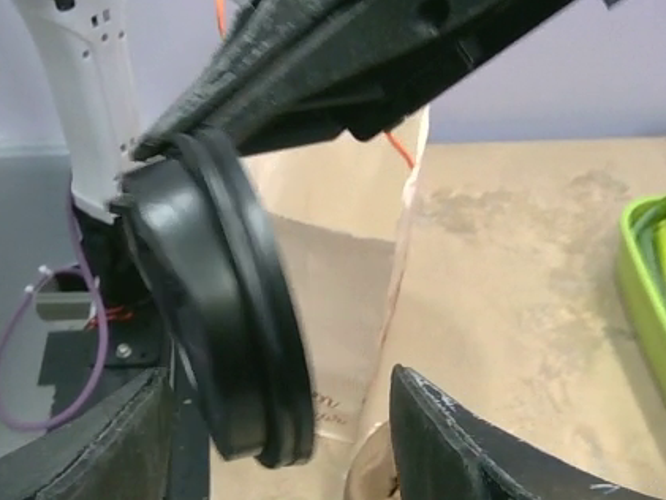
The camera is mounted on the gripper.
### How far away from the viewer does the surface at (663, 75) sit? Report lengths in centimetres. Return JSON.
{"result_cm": 90.5}

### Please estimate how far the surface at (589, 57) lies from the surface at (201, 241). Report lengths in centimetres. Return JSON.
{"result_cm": 86.5}

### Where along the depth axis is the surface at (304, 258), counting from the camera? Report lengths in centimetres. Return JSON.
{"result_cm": 39.9}

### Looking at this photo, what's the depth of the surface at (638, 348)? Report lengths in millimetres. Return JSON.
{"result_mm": 657}

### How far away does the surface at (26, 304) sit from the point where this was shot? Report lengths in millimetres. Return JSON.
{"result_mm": 639}

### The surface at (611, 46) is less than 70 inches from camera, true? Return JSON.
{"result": true}

